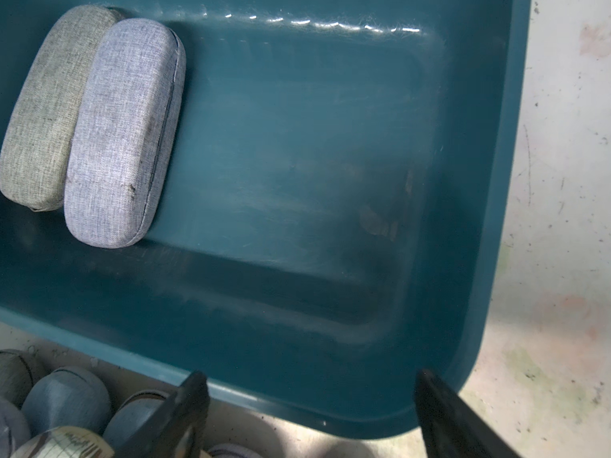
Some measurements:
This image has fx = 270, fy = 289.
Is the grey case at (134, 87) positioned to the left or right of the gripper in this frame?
Left.
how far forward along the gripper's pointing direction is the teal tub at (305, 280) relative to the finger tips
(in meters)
Roughly 0.089 m.
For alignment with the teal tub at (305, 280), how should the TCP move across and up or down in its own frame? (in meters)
0.001 m right, 0.029 m down.
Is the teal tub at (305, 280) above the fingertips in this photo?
Yes.
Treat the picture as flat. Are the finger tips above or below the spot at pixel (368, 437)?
Above.
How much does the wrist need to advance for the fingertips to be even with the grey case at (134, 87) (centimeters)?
Roughly 14.2 cm.
